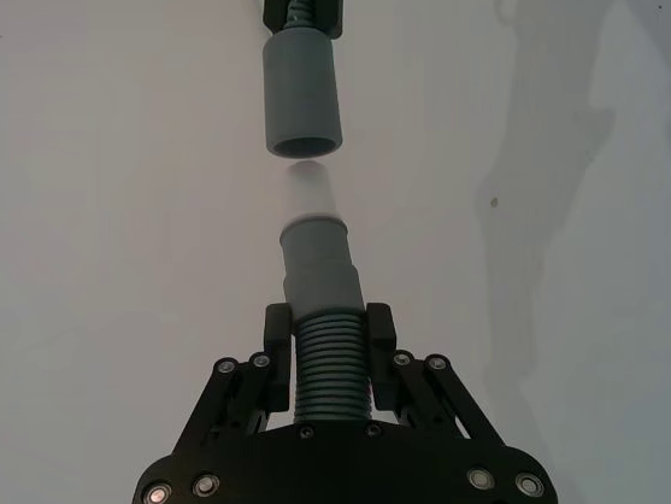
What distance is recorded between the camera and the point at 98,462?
1.091 ft

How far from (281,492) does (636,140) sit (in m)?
0.210

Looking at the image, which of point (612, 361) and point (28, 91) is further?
point (28, 91)

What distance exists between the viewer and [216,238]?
385mm

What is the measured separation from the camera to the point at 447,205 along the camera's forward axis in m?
0.305

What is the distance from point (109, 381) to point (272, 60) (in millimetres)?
296

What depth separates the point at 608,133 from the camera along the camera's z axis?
0.225 metres

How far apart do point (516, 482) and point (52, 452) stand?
36.4 cm

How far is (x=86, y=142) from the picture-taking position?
1.411ft

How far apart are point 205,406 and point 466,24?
0.292 m

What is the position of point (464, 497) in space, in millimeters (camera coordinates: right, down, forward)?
(27, 51, 97)

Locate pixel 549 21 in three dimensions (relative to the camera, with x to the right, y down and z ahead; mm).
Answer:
(115, -124, 262)

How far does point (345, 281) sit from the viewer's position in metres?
0.167

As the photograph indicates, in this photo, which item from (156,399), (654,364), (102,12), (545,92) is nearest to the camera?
(654,364)

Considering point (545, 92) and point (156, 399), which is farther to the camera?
point (156, 399)

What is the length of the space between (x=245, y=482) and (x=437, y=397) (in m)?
0.066

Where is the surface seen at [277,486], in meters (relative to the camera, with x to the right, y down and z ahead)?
(-0.012, 0.050, 0.099)

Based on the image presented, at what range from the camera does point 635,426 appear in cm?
19.3

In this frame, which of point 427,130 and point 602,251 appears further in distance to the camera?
point 427,130

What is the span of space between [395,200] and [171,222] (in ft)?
0.619

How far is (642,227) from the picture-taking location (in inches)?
8.07

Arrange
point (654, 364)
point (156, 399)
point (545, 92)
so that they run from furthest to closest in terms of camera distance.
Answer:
point (156, 399) → point (545, 92) → point (654, 364)

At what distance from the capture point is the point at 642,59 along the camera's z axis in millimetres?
217
